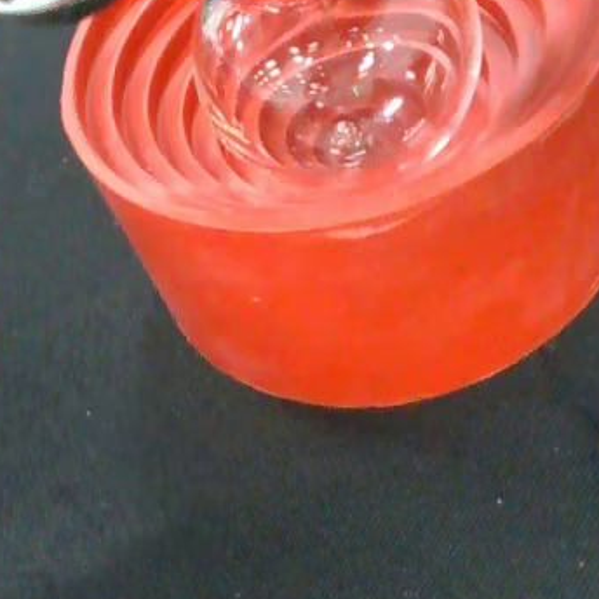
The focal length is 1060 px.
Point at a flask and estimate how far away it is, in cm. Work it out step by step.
Location: (342, 39)
Edges: (199, 38), (481, 38)
Span in the image = 481 - 199 = 282 px
Physical span: about 4.6 cm
Distance from the camera = focal length * physical span / span in the image = 1060 * 4.6 / 282 = 17.3 cm
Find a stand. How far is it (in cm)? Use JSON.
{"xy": [366, 220], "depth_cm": 14.8}
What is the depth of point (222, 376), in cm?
20.1
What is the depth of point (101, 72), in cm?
19.0
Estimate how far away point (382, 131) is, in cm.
17.0
